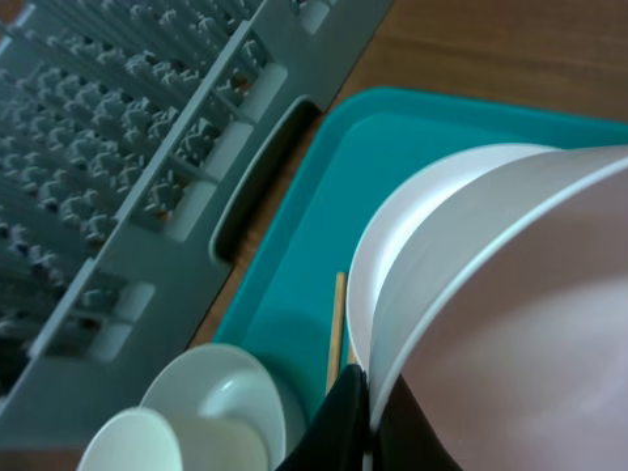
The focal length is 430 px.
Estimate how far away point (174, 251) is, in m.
0.307
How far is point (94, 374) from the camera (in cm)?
28.8
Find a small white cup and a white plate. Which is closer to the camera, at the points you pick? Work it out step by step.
Small white cup: pixel (144, 442), depth ≈ 21.6 cm
White plate: pixel (444, 177), depth ≈ 28.7 cm
Compare the depths: 21.6 < 28.7
Closer: small white cup
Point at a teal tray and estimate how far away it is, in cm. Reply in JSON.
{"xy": [394, 128], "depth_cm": 33.9}
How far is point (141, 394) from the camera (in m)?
0.325
